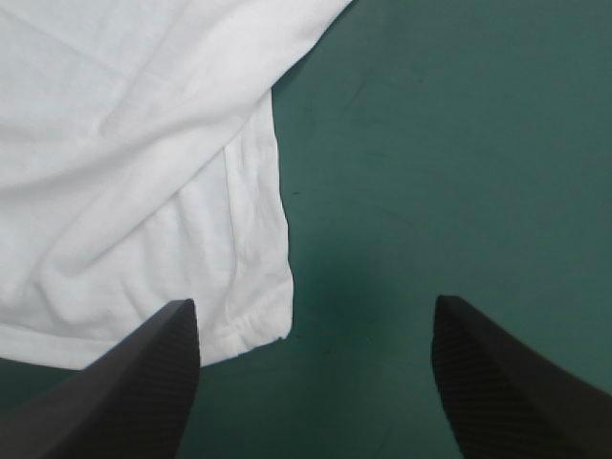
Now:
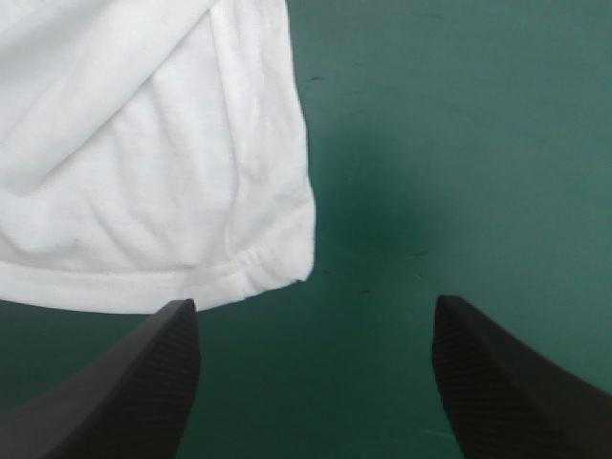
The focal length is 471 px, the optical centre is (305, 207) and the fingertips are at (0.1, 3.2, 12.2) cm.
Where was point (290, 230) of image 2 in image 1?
[274, 300]
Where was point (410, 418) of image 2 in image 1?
out of view
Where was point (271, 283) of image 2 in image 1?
[259, 341]
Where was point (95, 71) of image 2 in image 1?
[138, 185]
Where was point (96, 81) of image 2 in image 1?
[138, 192]
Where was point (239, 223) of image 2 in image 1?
[236, 296]
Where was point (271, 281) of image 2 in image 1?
[259, 339]
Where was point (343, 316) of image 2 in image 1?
[313, 371]
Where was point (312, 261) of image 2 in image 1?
[290, 324]
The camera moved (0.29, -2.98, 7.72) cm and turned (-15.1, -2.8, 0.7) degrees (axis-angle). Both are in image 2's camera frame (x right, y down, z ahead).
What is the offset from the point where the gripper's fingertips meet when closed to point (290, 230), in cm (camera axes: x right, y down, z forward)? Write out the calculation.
In image 1: (274, 300)
Lens distortion: small
Without the rotation = (274, 300) rotated by (15.1, 2.8, -0.7) degrees = (298, 175)
Shift in y = 175 - 230 = -55 px
Pixels from centre = 175 - 207 = -32 px
Depth = (focal length * move down - pixels from centre * move ahead) / shift = (471 * (-2.98) - (-32) * 7.72) / (-55) = (-1403.58 - (-247.04)) / (-55) = -1156.54 / (-55) = 21.0 cm
Right of the camera = (x - centre x) * depth / focal length = (290 - 305) * 21.0 / 471 = -0.7 cm
Down from the camera = (y - centre y) * depth / focal length = (230 - 207) * 21.0 / 471 = 1.0 cm
Offset = (right, down, depth) - fingertips = (-0.7, 1.0, 21.0) - (0.1, 3.2, 12.2) = (-0.8, -2.2, 8.8) cm
Would closing now pinch that exact spot? no
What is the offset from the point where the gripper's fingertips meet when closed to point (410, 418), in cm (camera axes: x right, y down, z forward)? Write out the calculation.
In image 1: out of view, so can't triangulate
Estimated depth: about 22.5 cm
Right of the camera = (x - centre x) * depth / focal length = (410 - 305) * 22.5 / 471 = 5.0 cm
Down from the camera = (y - centre y) * depth / focal length = (418 - 207) * 22.5 / 471 = 10.1 cm
Offset = (right, down, depth) - fingertips = (5.0, 10.1, 22.5) - (0.1, 3.2, 12.2) = (4.9, 6.9, 10.3) cm
Would closing now pinch that exact spot? no
